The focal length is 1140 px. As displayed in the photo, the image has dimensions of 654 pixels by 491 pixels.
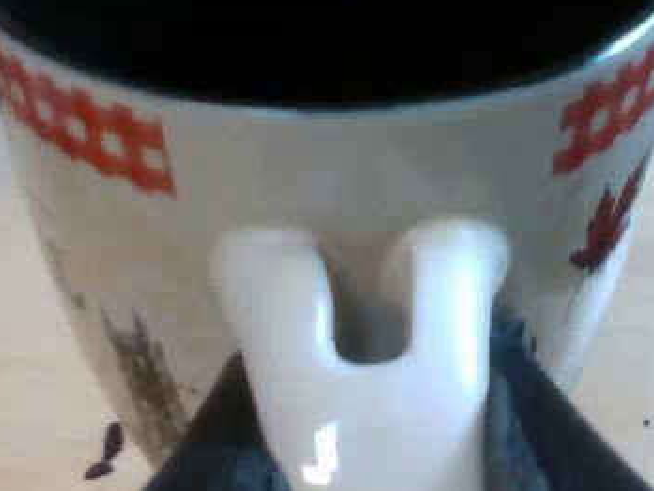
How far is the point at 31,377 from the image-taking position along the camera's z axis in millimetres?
255

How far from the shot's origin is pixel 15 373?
0.839ft

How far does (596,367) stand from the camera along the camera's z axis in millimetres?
247

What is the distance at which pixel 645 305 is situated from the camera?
258 mm

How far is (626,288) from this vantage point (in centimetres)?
26.2

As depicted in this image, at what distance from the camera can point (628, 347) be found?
0.25m

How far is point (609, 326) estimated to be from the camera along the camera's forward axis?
0.26 metres
